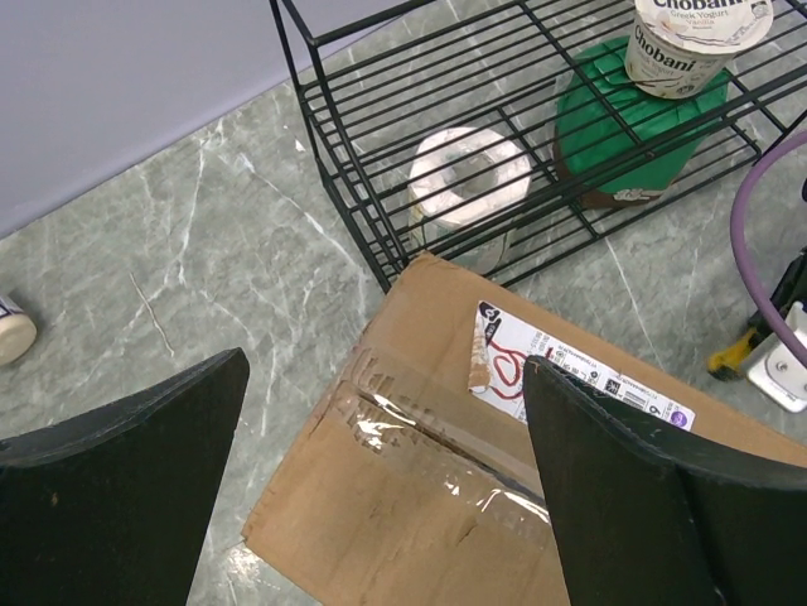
To be in line with the white Chobani yoghurt pot at (682, 43), the fingertips should slide 19.5cm to the right.
In this image, the green packet sits on the gripper's right.
The gripper's remaining advance to be level with the green packet is 29.8cm.
The side of the gripper that the white label at (511, 340) is on is the right.
In the left-right direction, the box at (401, 499) is displaced from the claw by 0.6cm to the right.
